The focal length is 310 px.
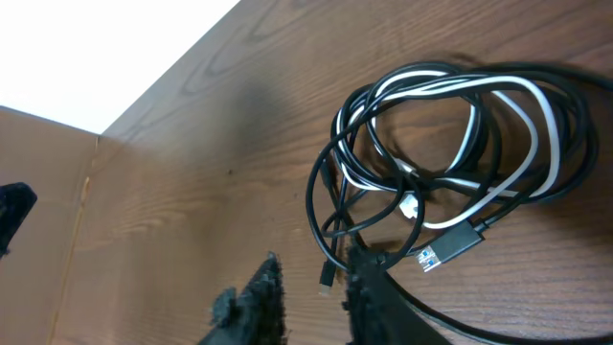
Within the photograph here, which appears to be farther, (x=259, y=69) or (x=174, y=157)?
(x=174, y=157)

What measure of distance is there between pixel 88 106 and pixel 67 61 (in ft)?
0.564

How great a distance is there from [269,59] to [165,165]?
0.276 metres

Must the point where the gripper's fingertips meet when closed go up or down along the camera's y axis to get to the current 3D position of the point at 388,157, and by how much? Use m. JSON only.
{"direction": "up", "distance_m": 0.045}

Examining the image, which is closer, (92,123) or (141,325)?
(141,325)

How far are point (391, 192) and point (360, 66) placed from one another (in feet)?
0.445

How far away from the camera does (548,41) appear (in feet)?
0.646

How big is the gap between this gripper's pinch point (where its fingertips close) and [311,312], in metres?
0.191

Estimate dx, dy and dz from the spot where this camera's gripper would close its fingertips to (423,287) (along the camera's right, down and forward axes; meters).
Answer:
(0.082, 0.044, 0.116)

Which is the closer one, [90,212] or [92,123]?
[90,212]

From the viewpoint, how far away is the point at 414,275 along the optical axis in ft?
0.710

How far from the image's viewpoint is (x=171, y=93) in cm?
60.8

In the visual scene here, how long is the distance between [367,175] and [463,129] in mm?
74

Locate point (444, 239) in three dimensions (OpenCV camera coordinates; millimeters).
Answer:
(85, 41, 187)

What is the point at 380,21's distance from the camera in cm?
29.6

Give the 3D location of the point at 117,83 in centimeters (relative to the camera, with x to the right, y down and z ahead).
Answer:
(-43.0, -20.1, 71.2)

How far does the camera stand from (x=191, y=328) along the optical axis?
1.227ft

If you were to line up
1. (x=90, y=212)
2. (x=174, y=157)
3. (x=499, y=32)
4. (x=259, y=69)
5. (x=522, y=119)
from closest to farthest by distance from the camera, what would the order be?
(x=522, y=119) < (x=499, y=32) < (x=259, y=69) < (x=174, y=157) < (x=90, y=212)

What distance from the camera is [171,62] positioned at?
654 mm

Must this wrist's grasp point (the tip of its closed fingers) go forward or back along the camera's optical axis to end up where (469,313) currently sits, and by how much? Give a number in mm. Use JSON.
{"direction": "forward", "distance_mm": 94}

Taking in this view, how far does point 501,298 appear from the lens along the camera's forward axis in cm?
18.0

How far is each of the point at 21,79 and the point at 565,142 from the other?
962mm

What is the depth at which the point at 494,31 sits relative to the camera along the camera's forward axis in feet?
0.726

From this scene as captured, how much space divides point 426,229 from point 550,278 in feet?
0.234

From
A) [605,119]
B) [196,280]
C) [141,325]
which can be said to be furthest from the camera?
[141,325]

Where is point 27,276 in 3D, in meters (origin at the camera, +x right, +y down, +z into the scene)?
(-0.653, 0.249, 0.727)

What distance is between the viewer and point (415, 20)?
0.882 ft
